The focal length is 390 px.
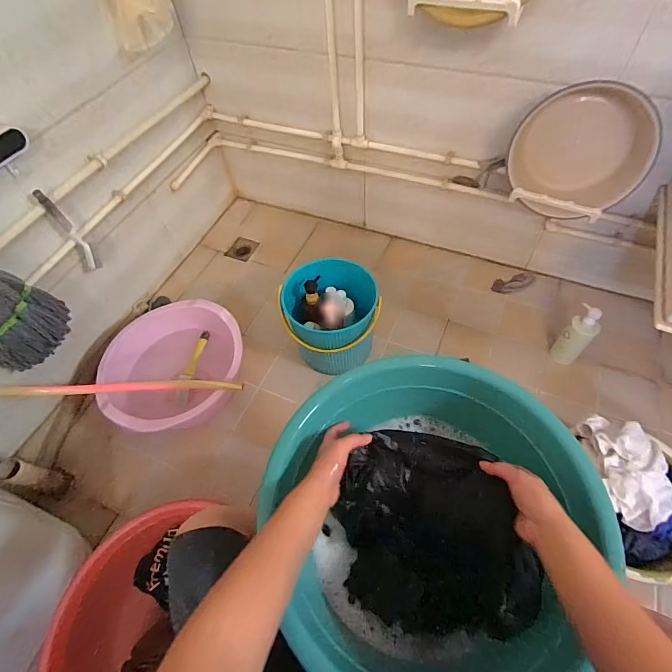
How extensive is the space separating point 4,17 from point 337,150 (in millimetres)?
827

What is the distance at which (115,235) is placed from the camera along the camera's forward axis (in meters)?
1.164

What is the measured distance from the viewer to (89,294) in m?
1.145

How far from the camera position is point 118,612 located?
0.796m

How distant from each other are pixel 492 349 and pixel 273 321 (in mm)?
703

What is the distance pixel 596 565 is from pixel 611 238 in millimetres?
1022

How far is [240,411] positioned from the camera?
1.137 meters

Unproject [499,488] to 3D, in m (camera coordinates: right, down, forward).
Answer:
(0.216, 0.202, 0.518)

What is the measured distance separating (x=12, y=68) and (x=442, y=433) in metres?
1.146

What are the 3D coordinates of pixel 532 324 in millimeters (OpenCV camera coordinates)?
(609, -35, 1209)

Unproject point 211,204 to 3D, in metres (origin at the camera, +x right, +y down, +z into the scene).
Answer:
(-0.485, -0.510, 1.520)

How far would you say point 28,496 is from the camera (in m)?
0.934

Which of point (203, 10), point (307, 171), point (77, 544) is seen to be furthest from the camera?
point (307, 171)

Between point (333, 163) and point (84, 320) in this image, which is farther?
point (333, 163)

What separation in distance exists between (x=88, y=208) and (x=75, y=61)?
34.0 cm

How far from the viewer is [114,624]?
0.786 m

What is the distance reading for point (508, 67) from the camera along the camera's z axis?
916 millimetres

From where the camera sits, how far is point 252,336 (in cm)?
128.7

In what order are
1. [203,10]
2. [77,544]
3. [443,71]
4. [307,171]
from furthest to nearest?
[307,171] → [203,10] → [443,71] → [77,544]

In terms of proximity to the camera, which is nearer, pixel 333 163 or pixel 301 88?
pixel 301 88

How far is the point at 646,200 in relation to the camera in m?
1.003

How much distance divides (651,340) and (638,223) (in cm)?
36.7
